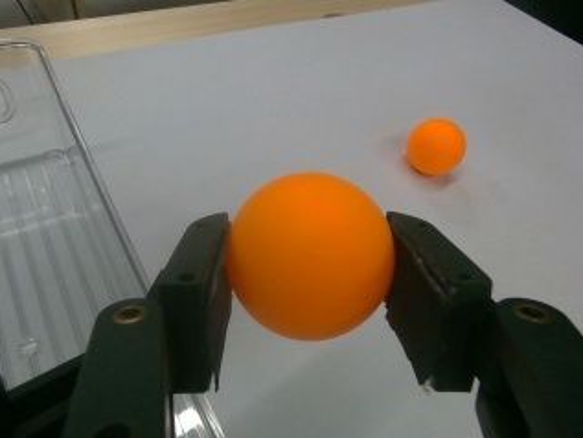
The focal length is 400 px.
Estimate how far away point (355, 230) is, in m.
0.072
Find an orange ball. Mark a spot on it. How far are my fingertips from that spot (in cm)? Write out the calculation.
Where the fingertips would meet: at (302, 247), depth ≈ 11.4 cm
Orange ball: at (438, 138), depth ≈ 27.2 cm
Ahead = object depth - fingertip depth = 27.2 - 11.4 = 15.8 cm
Right of the fingertips ≈ 10.6 cm
Down from the fingertips ≈ -6.4 cm
Straight-line distance = sqrt(ahead^2 + right^2 + down^2) = sqrt(15.8^2 + 10.6^2 + (-6.4)^2) = 20.1 cm
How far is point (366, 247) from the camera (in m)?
0.073
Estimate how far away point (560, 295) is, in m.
0.246
